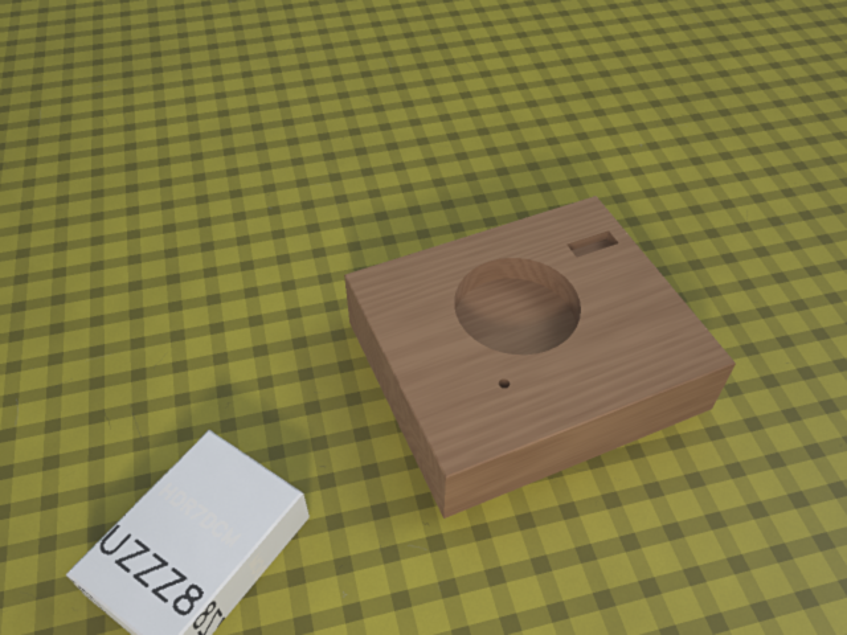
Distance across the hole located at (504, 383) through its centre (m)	0.004
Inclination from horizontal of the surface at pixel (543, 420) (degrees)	0
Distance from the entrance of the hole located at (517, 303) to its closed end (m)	0.012
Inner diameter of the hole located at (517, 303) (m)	0.048
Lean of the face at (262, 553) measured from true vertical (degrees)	0
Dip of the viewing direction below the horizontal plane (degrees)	51
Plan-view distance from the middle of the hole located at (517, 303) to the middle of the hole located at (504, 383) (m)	0.037
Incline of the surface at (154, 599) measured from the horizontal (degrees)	0
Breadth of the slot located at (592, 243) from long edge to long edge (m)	0.008
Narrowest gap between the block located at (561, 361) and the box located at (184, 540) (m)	0.043
